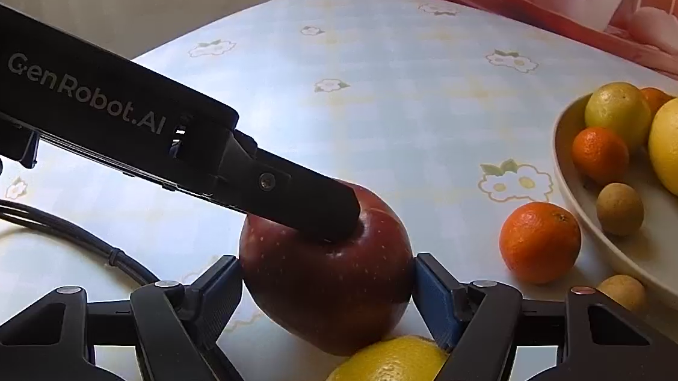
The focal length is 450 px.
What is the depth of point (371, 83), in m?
0.345
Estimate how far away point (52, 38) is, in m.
0.069
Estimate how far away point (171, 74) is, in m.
0.385
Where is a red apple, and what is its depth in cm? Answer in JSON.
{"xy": [339, 297], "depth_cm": 11.9}
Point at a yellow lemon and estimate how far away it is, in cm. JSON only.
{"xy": [405, 359], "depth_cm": 11.5}
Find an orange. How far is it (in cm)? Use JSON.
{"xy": [539, 242], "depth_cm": 17.5}
